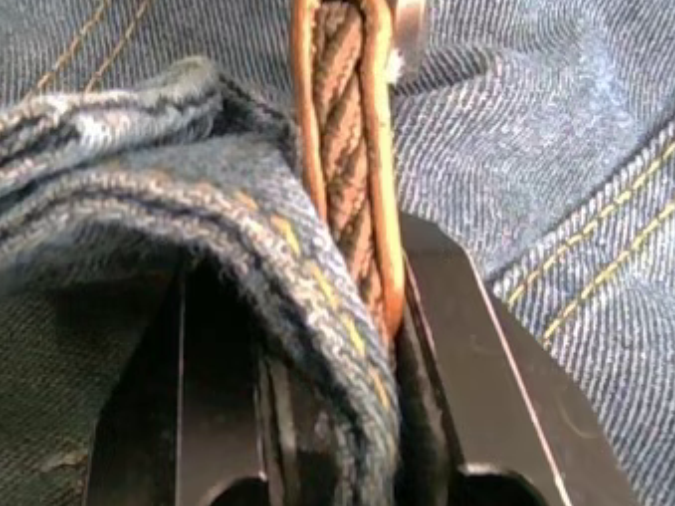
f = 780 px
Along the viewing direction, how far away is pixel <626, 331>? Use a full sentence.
In camera coordinates, pixel <626, 331> has a depth of 10.0 centimeters.

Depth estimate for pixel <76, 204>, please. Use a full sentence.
The distance between the lens and pixel <76, 204> is 6.4 centimeters.

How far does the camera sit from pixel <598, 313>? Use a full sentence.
The range from the camera to pixel <598, 313> is 10.1 centimeters.

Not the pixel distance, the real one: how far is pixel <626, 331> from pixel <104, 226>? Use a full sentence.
Pixel <626, 331> and pixel <104, 226> are 6.7 centimeters apart.

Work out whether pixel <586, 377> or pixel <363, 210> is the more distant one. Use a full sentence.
Checking pixel <586, 377> against pixel <363, 210>, the farther from the camera turns out to be pixel <586, 377>.

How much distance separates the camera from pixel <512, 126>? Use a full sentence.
Measured from the camera, pixel <512, 126> is 10.8 centimeters away.

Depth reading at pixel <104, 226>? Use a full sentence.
In camera coordinates, pixel <104, 226> has a depth of 6.4 centimeters.

